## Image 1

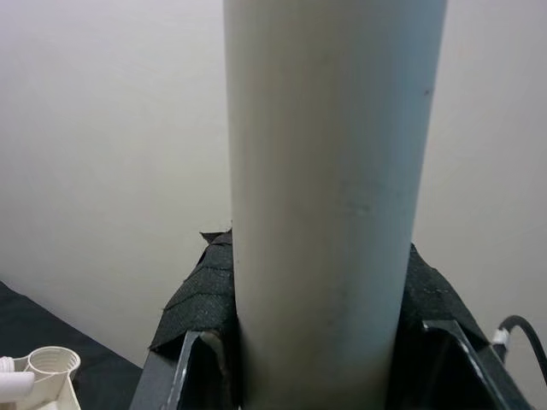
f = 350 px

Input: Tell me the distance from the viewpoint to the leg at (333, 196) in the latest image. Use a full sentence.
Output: The distance from the camera to the leg at (333, 196) in the latest image is 5.5 cm.
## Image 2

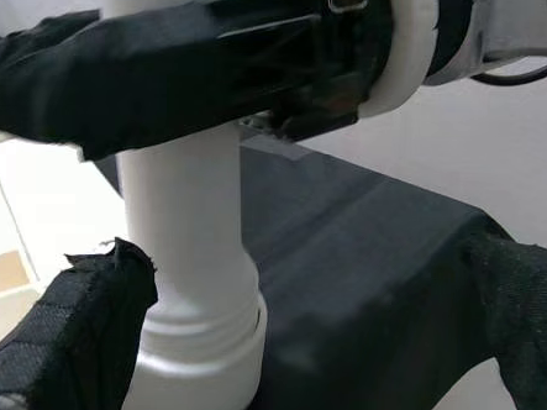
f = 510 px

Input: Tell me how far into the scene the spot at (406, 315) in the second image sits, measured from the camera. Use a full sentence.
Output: In camera coordinates, the spot at (406, 315) in the second image has a depth of 28.8 cm.
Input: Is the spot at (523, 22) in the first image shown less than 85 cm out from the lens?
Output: yes
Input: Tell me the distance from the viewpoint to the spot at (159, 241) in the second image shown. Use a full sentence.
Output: The camera's distance to the spot at (159, 241) in the second image shown comes out to 17.5 cm.
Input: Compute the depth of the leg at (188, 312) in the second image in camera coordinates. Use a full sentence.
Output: The camera's distance to the leg at (188, 312) in the second image comes out to 18.8 cm.
